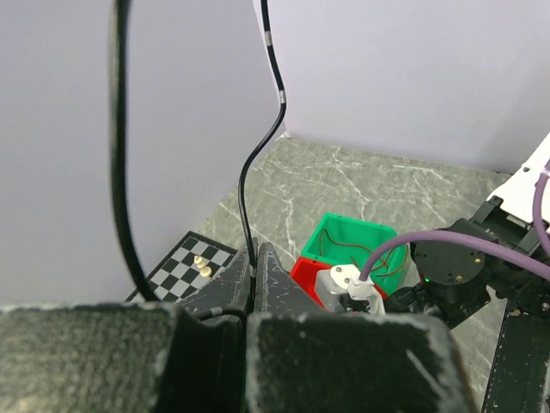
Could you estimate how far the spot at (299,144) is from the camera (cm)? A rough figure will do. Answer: Approximately 106 cm
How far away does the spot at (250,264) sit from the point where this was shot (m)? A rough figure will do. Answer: Approximately 0.11 m
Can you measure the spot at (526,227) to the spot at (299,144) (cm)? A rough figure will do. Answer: Approximately 77 cm
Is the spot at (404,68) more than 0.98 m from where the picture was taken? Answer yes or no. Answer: No
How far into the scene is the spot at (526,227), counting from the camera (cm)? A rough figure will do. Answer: Approximately 34 cm
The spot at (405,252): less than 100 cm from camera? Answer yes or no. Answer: Yes
